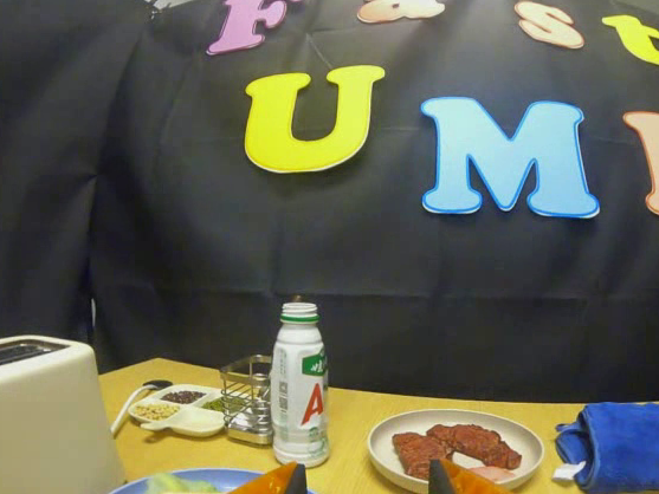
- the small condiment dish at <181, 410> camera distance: 49.9 centimeters
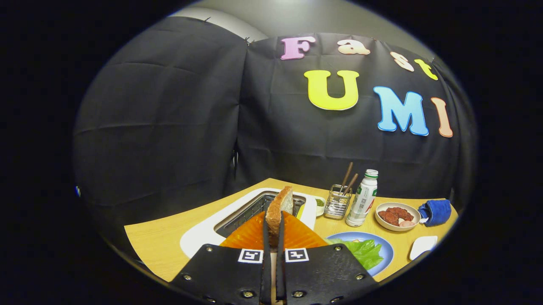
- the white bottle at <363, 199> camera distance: 31.2 centimeters
